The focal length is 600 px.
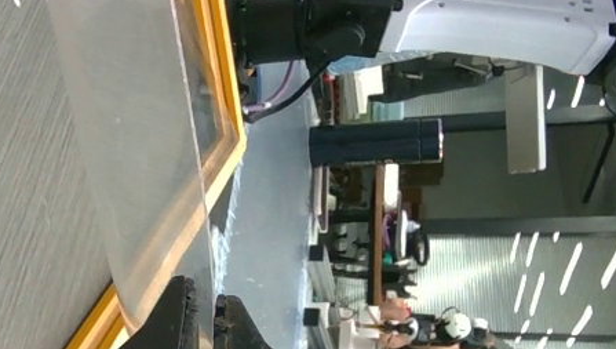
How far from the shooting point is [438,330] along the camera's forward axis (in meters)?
1.056

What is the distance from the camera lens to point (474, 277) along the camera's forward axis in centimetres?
436.8

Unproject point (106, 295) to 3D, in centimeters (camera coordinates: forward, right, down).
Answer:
(31.8, -11.3, 6.8)

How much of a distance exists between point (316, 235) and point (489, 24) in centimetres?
56.9

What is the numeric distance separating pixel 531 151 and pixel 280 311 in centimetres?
64.3

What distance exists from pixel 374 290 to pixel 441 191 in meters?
2.096

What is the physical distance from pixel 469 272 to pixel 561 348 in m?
0.755

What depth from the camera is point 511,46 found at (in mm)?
571

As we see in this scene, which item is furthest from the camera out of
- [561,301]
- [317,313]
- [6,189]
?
[561,301]

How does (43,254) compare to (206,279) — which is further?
(43,254)

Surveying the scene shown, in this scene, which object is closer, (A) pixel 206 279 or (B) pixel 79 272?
(A) pixel 206 279

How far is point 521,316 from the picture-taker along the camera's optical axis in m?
4.189

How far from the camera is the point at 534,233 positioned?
14.918 ft

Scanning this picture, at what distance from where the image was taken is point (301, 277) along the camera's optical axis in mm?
902

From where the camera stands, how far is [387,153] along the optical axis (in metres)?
0.990

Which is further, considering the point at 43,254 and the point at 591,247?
the point at 591,247

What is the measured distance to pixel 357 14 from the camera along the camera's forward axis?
1.778 feet

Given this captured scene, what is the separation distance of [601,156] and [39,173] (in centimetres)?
518.8

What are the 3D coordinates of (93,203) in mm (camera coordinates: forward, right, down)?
(316, -119, 16)

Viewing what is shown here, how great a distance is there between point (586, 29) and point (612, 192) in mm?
4622

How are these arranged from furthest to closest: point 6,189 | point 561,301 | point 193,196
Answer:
1. point 561,301
2. point 6,189
3. point 193,196

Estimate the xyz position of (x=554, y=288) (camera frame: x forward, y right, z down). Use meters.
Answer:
(4.291, 1.672, 0.797)

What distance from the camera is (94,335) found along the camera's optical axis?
295 millimetres
